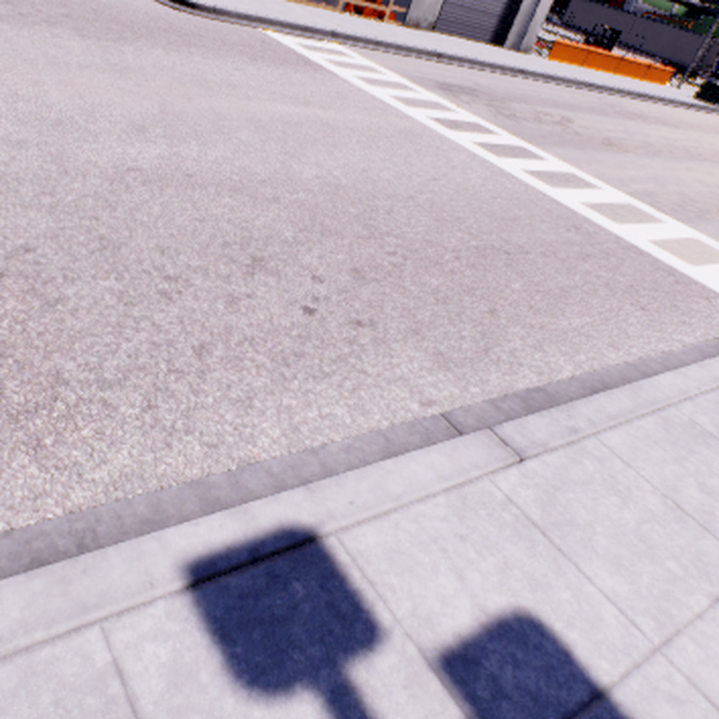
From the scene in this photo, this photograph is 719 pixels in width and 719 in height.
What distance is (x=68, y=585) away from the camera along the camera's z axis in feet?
9.14

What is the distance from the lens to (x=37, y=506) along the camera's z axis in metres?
3.35

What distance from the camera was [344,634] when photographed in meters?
3.16

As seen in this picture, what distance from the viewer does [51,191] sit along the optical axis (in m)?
6.09

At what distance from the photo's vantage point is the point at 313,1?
77.4 ft

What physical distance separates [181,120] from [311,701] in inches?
328

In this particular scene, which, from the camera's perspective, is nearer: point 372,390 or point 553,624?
point 553,624

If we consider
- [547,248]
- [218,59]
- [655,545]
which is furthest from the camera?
[218,59]

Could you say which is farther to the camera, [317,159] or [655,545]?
[317,159]

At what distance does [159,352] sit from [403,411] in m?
1.93

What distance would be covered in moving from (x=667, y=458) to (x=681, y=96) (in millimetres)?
39862

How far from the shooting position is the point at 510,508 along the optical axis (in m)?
4.31

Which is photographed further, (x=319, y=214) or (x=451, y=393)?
(x=319, y=214)

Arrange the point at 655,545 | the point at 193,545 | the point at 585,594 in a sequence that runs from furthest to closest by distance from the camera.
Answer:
the point at 655,545
the point at 585,594
the point at 193,545

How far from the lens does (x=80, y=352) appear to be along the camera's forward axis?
440cm

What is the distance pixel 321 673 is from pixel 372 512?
101 centimetres

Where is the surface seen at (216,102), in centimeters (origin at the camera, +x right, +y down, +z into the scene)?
(-243, -434, 1038)

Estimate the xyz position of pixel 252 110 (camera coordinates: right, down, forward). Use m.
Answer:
(-1.85, -4.28, 10.66)

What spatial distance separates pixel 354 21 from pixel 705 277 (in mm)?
17828

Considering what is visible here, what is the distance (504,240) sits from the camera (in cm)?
926

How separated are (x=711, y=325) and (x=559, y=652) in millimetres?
6832

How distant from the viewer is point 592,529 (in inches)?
175

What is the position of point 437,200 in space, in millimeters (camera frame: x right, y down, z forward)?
(1123, -2422, 9807)
